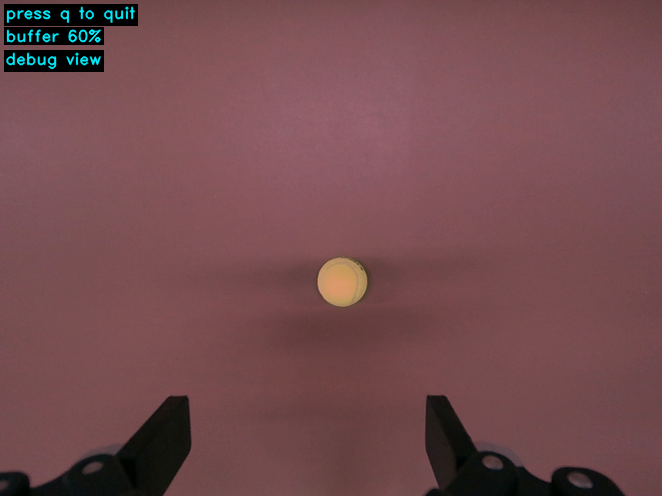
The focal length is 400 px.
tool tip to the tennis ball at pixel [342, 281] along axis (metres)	0.323
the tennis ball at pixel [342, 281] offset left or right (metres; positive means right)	0.020
